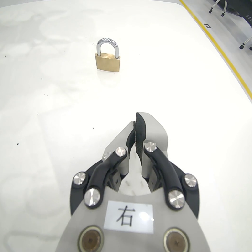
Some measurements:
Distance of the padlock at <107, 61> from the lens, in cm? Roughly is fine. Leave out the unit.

20

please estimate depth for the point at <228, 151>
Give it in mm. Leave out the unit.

195

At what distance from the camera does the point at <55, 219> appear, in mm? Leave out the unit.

140

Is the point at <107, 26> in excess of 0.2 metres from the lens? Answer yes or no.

Yes

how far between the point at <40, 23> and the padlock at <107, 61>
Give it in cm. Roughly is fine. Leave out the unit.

21

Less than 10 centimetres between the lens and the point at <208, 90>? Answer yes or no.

No

